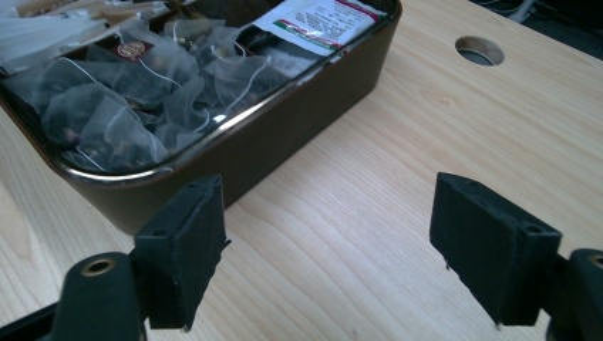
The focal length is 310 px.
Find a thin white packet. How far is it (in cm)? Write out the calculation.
Pixel: (317, 24)
Opposite edges: (259, 27), (367, 27)
Span in the image = 367 - 259 = 108 px
True span: about 7.6 cm
Distance = focal length * true span / span in the image = 310 * 7.6 / 108 = 21.8 cm
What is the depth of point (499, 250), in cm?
7.0
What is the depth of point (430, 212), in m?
0.206
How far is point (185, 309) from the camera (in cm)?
6.8
